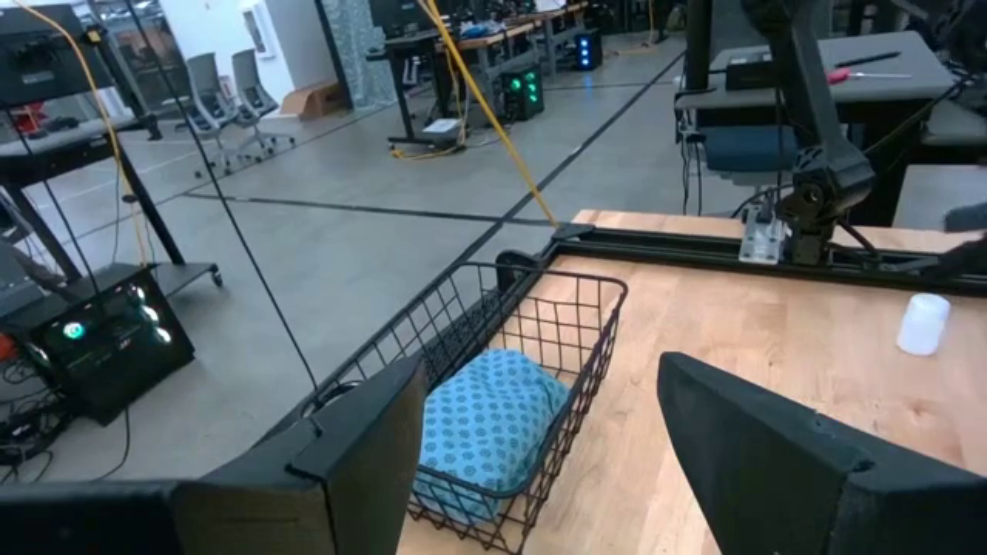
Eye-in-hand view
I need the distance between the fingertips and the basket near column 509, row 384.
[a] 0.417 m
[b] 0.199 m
a
